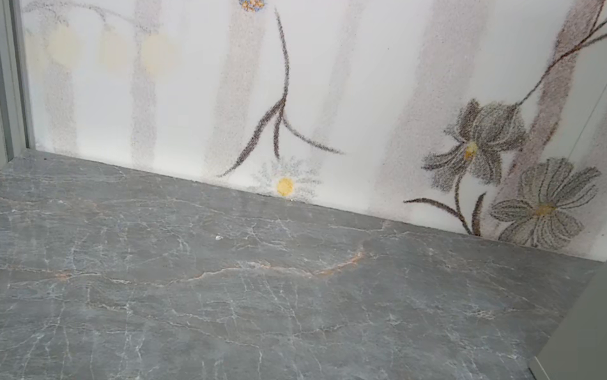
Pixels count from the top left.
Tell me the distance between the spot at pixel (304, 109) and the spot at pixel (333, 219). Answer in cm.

Approx. 11.6 centimetres.

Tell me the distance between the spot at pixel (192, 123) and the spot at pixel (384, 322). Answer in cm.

Approx. 28.4 centimetres.

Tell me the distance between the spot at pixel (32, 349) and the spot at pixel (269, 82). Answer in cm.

Approx. 33.2 centimetres.

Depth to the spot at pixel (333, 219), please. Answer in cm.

Approx. 45.1 centimetres.

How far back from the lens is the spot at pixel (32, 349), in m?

Approx. 0.223 metres.

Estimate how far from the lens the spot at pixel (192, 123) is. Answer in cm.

Approx. 47.4 centimetres.

